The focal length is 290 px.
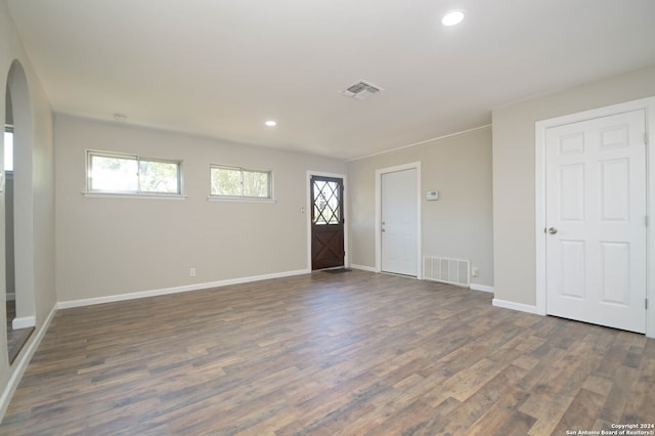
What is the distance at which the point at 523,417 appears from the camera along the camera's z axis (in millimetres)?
1717

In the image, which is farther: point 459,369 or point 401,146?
point 401,146

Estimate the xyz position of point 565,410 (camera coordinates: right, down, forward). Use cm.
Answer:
(144, 117, 177)

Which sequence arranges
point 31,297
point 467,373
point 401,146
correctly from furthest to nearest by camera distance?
point 401,146 > point 31,297 > point 467,373

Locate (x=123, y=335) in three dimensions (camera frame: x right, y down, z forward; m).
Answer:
(-2.11, 1.21, 3.01)

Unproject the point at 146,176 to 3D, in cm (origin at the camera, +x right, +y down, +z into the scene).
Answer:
(-286, -66, 461)

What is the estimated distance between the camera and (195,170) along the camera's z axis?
498 centimetres

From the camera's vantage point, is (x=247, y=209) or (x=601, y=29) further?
(x=247, y=209)

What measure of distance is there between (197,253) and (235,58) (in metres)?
3.41

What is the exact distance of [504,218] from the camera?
378 centimetres

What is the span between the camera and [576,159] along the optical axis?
324cm

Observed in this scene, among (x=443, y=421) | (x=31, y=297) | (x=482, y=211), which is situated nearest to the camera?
(x=443, y=421)

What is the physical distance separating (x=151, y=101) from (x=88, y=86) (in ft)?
1.95

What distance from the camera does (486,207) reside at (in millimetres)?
4695

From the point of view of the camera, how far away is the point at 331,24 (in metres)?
2.14

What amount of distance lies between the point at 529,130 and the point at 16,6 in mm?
4839

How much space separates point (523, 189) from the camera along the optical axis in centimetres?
361

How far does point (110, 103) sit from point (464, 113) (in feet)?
15.0

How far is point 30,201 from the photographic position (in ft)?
8.71

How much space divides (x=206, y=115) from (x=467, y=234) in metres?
4.48

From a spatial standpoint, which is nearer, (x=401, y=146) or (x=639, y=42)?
(x=639, y=42)

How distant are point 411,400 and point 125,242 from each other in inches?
174

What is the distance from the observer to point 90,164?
420cm
